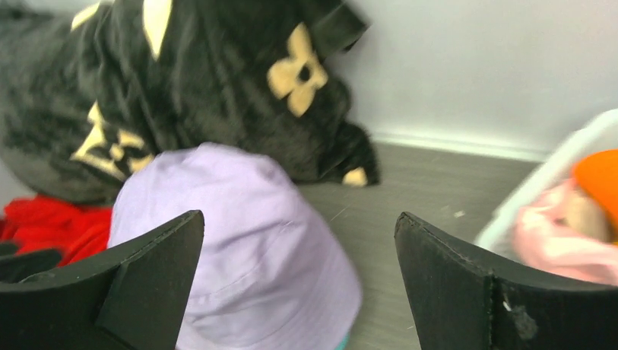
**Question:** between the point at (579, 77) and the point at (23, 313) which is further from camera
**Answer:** the point at (579, 77)

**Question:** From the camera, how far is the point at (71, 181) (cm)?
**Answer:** 51.3 centimeters

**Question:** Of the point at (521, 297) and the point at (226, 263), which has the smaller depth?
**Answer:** the point at (521, 297)

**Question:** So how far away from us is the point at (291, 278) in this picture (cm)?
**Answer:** 25.6 centimeters

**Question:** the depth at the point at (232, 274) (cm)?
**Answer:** 22.5 centimeters

